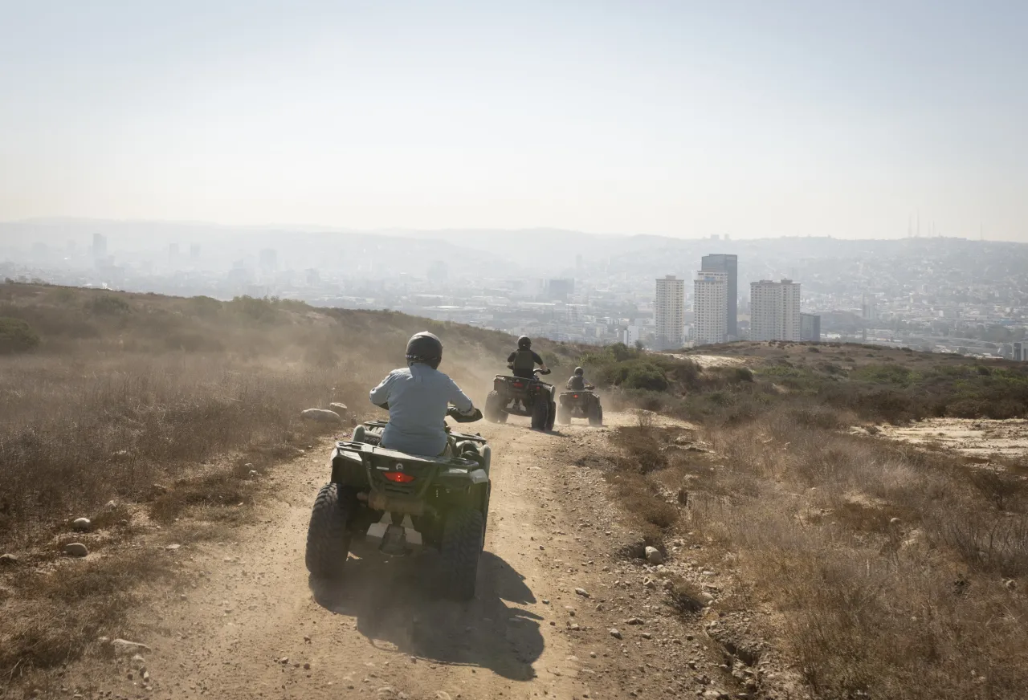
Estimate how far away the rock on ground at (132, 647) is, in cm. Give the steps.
Endpoints: (114, 652), (150, 649)
Physical span ≈ 21.8 cm
Apparent span = √((150 - 114)² + (652 - 649)²) = 36 px
Focal length ≈ 750 px
Depth = focal length × physical span / apparent span = 750 × 21.8 / 36 = 454.2 cm
